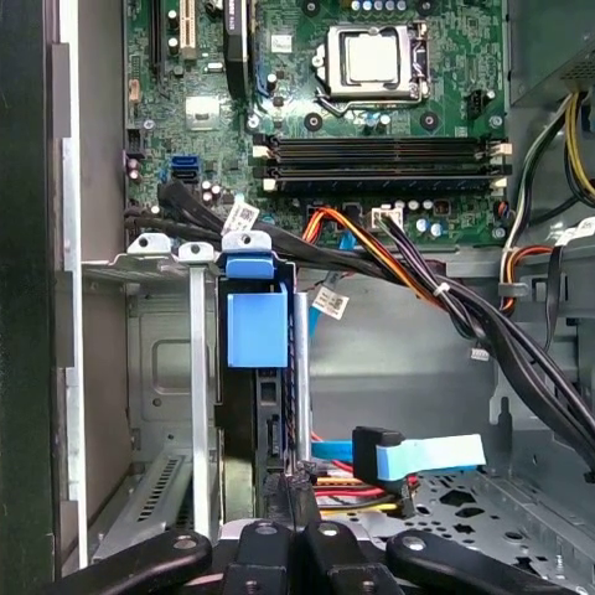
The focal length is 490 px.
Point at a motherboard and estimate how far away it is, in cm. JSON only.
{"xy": [361, 108], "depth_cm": 31.2}
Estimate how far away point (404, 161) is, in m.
0.308
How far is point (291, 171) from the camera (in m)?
0.306
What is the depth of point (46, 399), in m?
0.155
